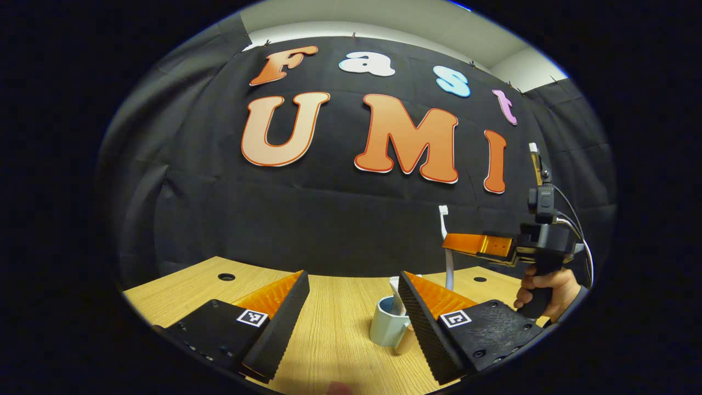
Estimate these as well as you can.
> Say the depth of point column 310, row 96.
54.9cm, roughly.
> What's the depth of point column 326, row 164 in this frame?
The camera is 55.2cm from point column 326, row 164.
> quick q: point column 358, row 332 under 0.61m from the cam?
yes
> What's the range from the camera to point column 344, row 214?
The camera is 55.7cm from point column 344, row 214.
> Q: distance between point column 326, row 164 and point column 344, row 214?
About 19.3cm apart.
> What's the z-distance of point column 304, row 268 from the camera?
Point column 304, row 268 sits about 55.6cm away.
